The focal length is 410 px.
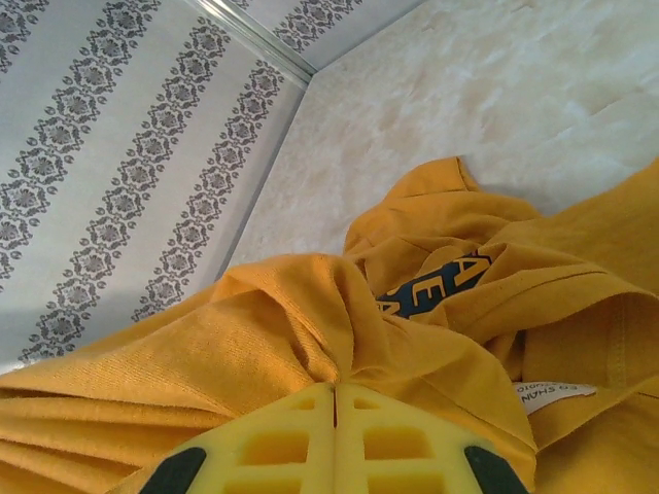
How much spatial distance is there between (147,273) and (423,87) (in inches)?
23.13

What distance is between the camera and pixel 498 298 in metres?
0.20

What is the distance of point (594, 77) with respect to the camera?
0.939ft

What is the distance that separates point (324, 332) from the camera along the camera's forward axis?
102 millimetres

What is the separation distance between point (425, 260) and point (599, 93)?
169 mm

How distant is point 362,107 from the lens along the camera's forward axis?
0.58 meters

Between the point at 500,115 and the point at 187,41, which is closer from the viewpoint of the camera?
the point at 500,115

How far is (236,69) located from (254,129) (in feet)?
0.40

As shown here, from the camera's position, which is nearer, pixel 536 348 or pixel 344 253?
pixel 536 348

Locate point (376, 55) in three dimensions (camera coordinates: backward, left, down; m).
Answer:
(-0.617, -0.071, -0.301)

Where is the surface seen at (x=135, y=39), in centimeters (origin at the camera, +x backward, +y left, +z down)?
(-72.7, 35.3, -38.4)

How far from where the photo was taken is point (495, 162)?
1.079 ft

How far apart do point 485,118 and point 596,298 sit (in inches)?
9.15

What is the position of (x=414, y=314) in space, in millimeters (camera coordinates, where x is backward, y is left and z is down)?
(-234, -49, 36)

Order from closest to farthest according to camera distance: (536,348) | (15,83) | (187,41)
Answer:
(536,348), (15,83), (187,41)

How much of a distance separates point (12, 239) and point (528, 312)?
766 millimetres

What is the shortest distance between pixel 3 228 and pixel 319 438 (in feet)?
2.57

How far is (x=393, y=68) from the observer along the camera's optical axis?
54.9 cm

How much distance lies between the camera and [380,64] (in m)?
0.59

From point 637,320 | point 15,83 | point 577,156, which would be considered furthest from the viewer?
point 15,83

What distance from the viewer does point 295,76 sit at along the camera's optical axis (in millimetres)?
883

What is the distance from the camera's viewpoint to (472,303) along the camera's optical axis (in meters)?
0.20

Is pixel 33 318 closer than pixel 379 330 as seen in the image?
No
